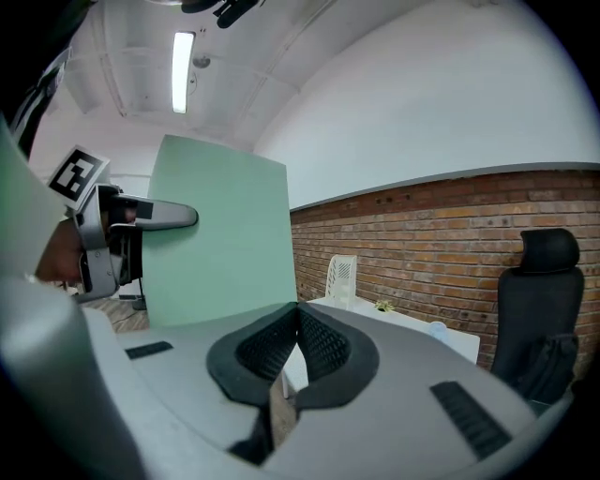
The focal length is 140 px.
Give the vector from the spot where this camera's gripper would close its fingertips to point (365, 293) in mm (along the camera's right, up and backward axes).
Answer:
(469, -361, -802)

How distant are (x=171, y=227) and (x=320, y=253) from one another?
1226 mm

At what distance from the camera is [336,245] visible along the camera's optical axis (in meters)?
1.146

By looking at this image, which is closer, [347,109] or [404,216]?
[404,216]

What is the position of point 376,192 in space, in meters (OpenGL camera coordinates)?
(0.519, 0.292, -0.872)

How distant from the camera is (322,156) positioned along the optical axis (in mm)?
1092

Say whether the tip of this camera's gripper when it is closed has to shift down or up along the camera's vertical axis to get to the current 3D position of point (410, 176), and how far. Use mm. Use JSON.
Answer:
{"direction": "up", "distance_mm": 354}

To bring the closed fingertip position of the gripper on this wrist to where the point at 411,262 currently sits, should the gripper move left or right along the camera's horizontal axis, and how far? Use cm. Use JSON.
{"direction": "right", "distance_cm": 64.7}

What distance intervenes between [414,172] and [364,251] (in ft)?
1.939

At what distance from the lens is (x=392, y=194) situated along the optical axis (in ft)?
2.573

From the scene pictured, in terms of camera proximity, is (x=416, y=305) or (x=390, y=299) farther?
(x=390, y=299)

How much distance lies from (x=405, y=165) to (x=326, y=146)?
67.6 centimetres

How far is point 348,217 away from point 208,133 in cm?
307.6

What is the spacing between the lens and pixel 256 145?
8.363 ft

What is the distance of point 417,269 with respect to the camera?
65.1cm

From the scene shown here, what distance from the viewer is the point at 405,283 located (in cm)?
69.9

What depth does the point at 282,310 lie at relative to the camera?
93mm

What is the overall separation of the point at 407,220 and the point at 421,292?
42.4 centimetres

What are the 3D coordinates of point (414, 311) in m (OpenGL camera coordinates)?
(0.668, -0.444, -0.629)

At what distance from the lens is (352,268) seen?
502 mm

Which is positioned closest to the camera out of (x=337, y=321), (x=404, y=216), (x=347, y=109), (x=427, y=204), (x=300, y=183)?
(x=337, y=321)

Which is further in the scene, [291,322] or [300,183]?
[300,183]

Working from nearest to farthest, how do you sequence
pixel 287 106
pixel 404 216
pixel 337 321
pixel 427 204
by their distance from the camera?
pixel 337 321 < pixel 427 204 < pixel 404 216 < pixel 287 106

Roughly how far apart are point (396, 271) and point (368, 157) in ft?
2.372

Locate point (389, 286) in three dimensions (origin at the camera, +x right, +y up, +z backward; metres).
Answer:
(0.565, -0.321, -0.777)

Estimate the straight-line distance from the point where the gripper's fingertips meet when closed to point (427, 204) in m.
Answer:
0.903

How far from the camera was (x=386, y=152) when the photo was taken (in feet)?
2.215
